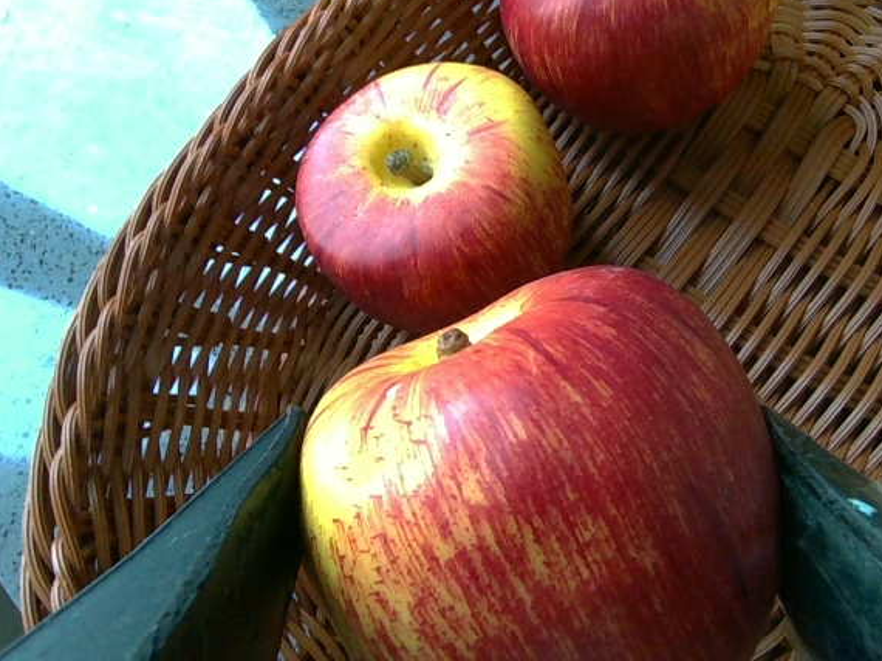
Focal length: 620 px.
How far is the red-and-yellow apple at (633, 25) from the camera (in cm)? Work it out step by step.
Real span ≈ 6.8 cm
Edges: (505, 25), (769, 25)
Apparent span = 769 - 505 = 264 px
Depth = focal length · real span / apparent span = 620 · 6.8 / 264 = 16.0 cm
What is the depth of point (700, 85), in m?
0.16
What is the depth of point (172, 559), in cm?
6.5
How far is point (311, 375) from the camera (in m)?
0.20
